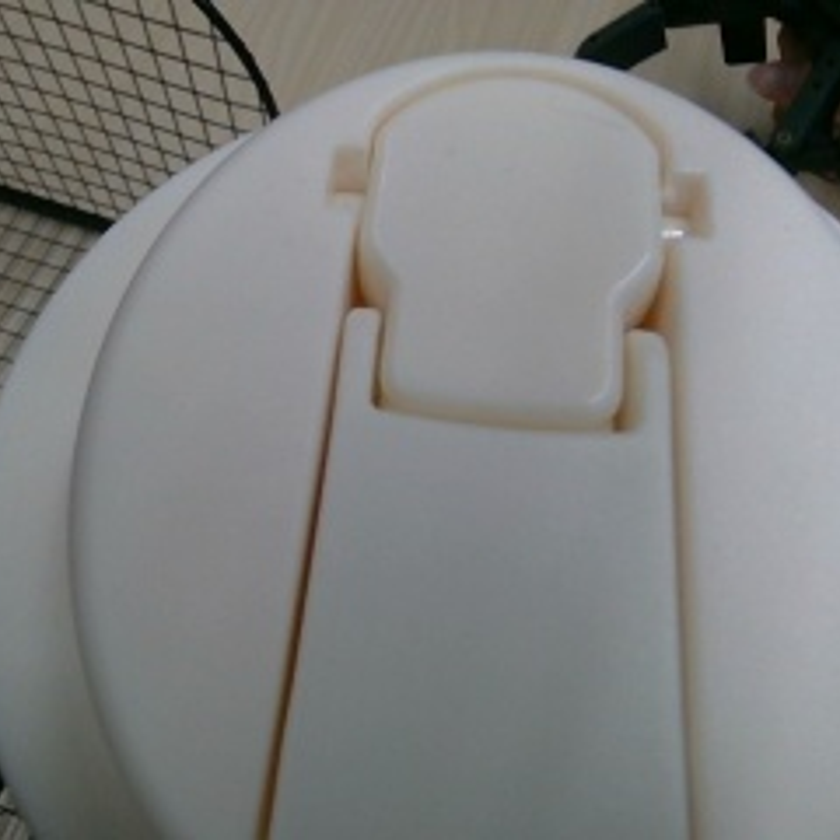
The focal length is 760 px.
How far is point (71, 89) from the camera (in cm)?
41.2
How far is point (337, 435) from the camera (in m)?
0.061
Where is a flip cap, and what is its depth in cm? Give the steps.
Location: (512, 264)
Endpoints: (361, 232), (660, 267)
Apparent span = √((660 - 361)² + (267 - 232)²) = 301 px
Actual span ≈ 2.7 cm
Distance = focal length · actual span / apparent span = 760 · 2.7 / 301 = 6.8 cm
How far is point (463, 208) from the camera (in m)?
0.070
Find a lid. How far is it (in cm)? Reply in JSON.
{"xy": [512, 474], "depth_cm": 5.9}
